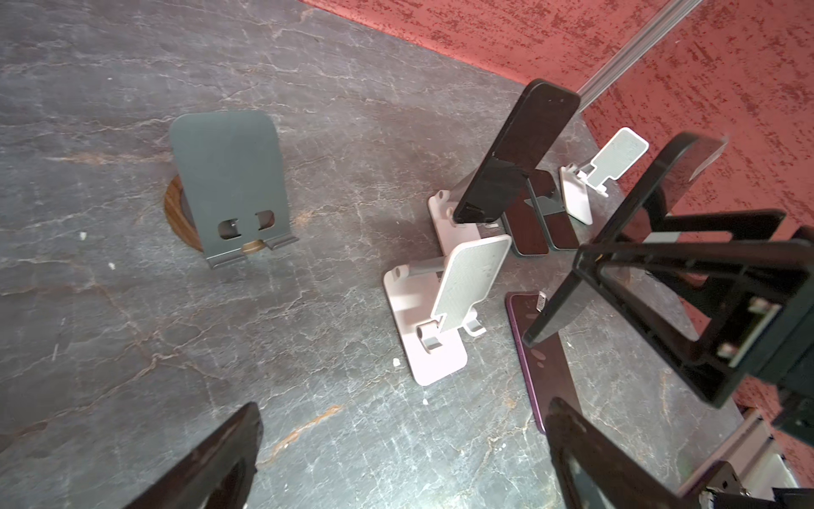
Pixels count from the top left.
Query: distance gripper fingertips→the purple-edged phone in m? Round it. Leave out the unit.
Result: 0.31
